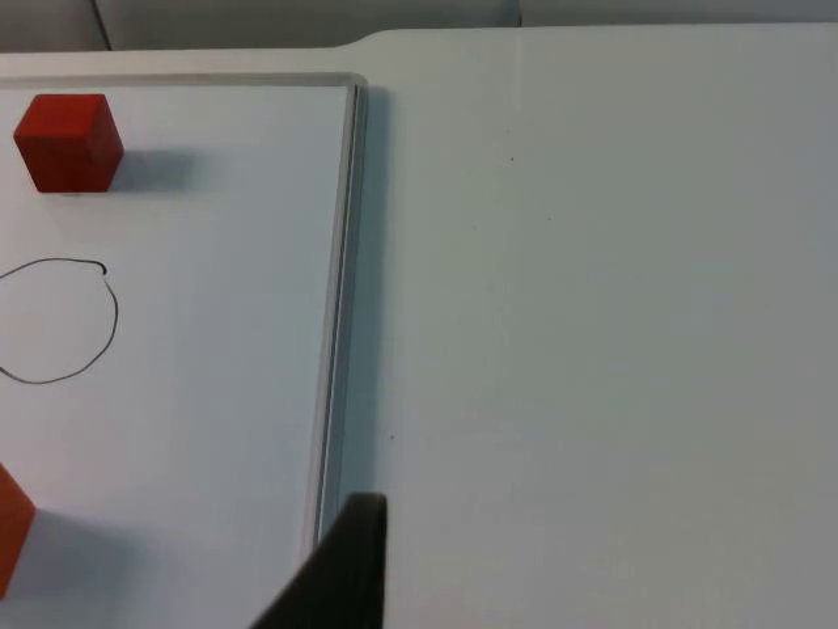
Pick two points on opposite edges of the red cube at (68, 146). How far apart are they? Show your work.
True size ≈ 6.7 cm
Opposite edges: (67, 95), (69, 192)
Apparent size = sqrt((69 - 67)^2 + (192 - 95)^2) = 97 px
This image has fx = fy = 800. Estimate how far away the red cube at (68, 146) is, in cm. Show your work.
Depth = focal length * true size / apparent size = 800 * 6.7 / 97 = 55.3 cm
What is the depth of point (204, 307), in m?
0.50
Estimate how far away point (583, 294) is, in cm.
51.3
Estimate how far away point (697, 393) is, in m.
0.46
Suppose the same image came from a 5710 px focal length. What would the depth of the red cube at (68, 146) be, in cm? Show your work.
Depth = focal length * true size / apparent size = 5710 * 6.7 / 97 = 394.4 cm
